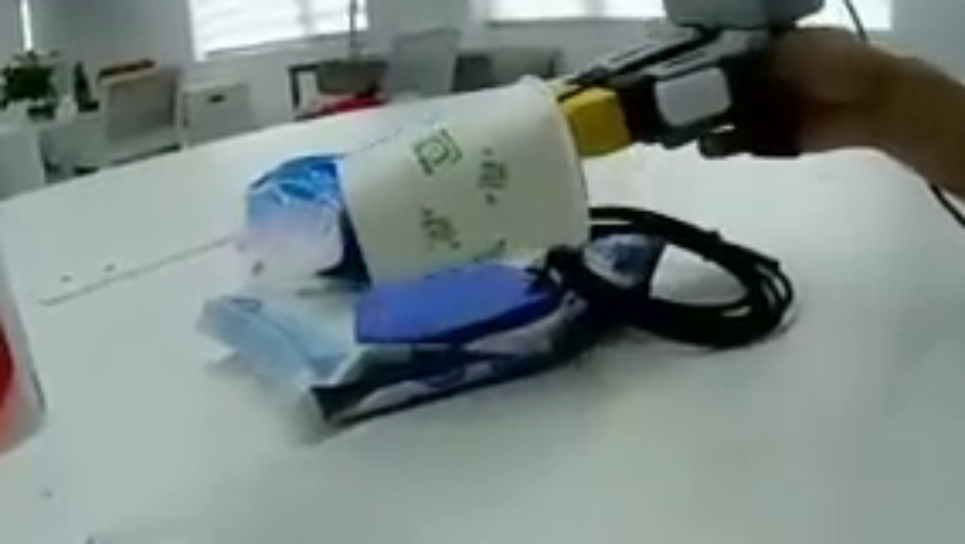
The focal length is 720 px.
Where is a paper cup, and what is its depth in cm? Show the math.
Position in the image: (484, 181)
Opposite edges: (351, 217), (577, 154)
Size in the image = √((577 − 351)² + (217 − 154)²) = 235 px
Actual size ≈ 8.4 cm
Distance from the camera = focal length × actual size / size in the image = 720 × 8.4 / 235 = 25.7 cm
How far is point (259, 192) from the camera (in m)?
0.380
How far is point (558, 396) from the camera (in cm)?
28.0
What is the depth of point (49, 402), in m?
0.296
